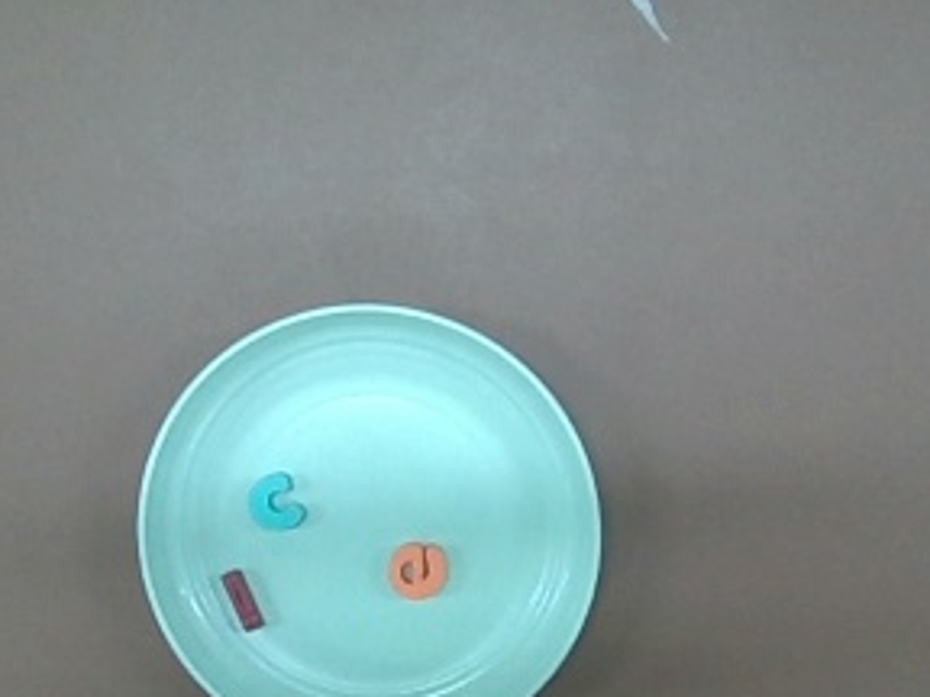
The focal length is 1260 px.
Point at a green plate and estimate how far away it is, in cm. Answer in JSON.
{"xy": [369, 517], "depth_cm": 55.3}
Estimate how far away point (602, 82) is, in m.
0.523
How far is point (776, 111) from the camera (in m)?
0.525
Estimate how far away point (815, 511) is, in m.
0.556
